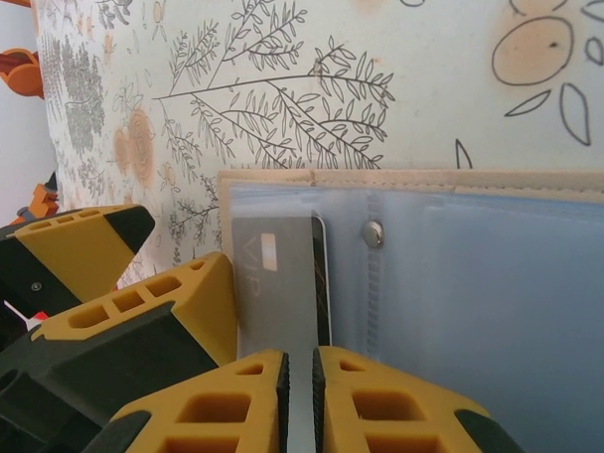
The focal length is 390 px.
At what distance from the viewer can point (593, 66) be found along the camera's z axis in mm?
61

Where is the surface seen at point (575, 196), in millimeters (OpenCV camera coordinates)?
(46, -5, 65)

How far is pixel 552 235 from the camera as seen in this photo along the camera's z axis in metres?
0.07

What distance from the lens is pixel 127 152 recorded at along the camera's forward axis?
0.829 ft

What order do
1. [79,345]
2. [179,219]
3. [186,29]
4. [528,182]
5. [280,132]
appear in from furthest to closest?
[179,219] → [186,29] → [280,132] → [79,345] → [528,182]

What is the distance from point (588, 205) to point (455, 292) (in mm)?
31

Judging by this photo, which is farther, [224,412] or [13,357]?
[13,357]

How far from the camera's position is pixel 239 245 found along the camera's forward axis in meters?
0.15

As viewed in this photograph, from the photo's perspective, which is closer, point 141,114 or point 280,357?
point 280,357

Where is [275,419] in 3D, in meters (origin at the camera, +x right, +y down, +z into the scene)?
(-0.004, 0.032, 0.064)

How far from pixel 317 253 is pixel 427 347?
0.04 metres

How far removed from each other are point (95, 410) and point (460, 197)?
0.11 m

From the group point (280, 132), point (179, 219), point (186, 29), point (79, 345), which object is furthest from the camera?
point (179, 219)

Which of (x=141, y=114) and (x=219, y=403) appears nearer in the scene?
(x=219, y=403)

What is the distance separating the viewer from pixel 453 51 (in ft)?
0.25

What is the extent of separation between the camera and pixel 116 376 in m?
0.11

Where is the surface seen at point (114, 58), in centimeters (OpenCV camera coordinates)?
(-11.8, -10.6, 24.4)

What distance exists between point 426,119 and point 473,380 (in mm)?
57

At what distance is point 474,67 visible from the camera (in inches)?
2.94

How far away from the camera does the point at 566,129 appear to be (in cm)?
6.5

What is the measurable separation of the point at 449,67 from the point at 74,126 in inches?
15.57

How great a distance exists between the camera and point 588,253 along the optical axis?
65mm
